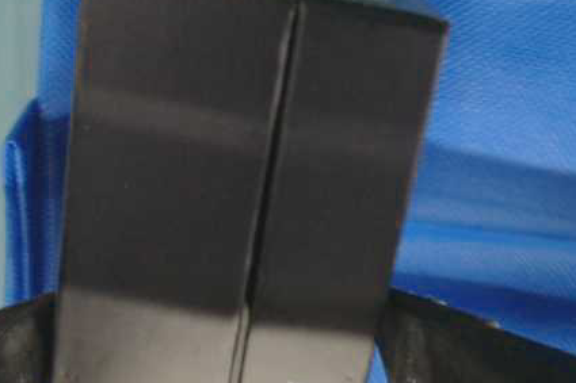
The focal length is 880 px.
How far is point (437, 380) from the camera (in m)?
0.118
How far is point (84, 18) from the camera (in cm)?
12.2
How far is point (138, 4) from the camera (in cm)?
12.0
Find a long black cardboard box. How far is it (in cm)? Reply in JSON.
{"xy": [222, 279], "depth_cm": 13.4}
